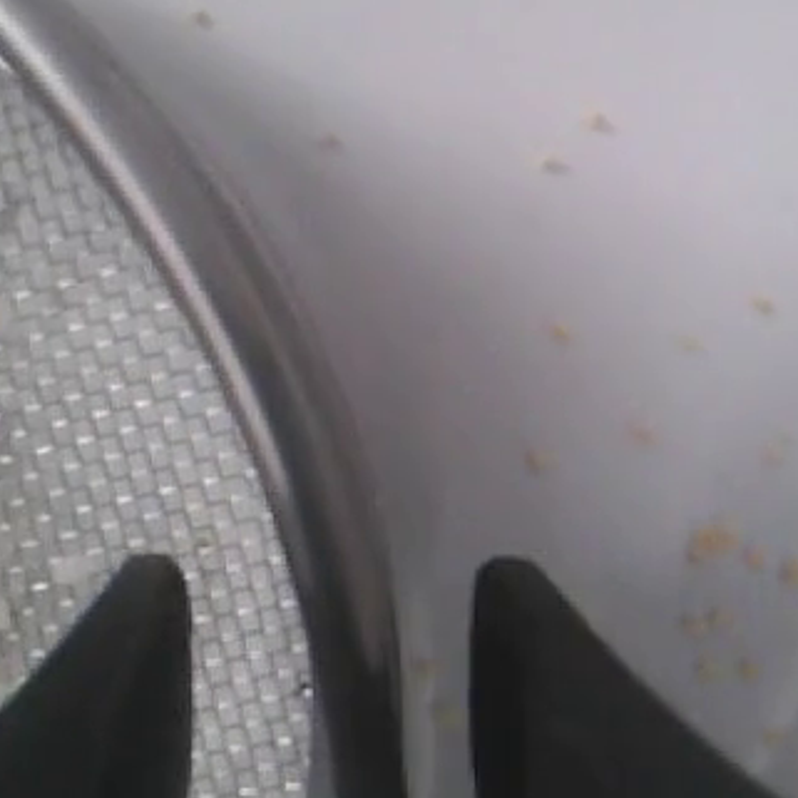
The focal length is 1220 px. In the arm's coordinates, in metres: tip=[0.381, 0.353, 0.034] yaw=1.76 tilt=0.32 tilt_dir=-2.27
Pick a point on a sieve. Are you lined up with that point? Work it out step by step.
Sieve: at (140, 403)
Where the gripper would land: (341, 631)
Offset right in the image ~ -0.024 m
Offset up in the image ~ 0.025 m
Image right, in the arm's axes = (cos(yaw), sin(yaw)) = (cos(1.76), sin(1.76)) = (-0.188, 0.982)
Image up, in the arm's axes = (-sin(yaw), cos(yaw)) = (-0.982, -0.188)
Move = offset right * image right + offset up * image up = -0.024 * (-0.188, 0.982) + 0.025 * (-0.982, -0.188) = (-0.020, -0.028) m
New position = tip + move = (0.381, 0.353) + (-0.020, -0.028) = (0.361, 0.325) m
Distance to move = sqrt((-0.020)**2 + (-0.028)**2) = 0.034 m
Lined up (within 0.02 m)? 0.034 >= 0.02, so no
